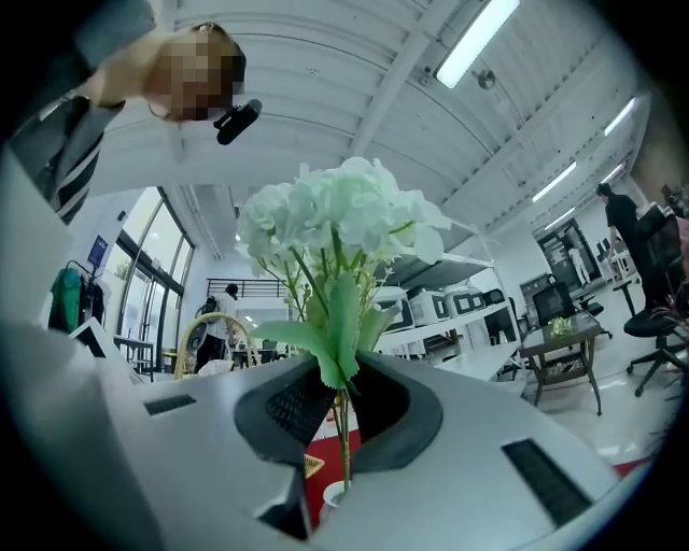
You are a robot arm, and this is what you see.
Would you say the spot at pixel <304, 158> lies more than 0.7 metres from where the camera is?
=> Yep
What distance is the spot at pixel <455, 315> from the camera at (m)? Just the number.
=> 0.99
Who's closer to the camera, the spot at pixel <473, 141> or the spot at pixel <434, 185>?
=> spot at pixel <473, 141>
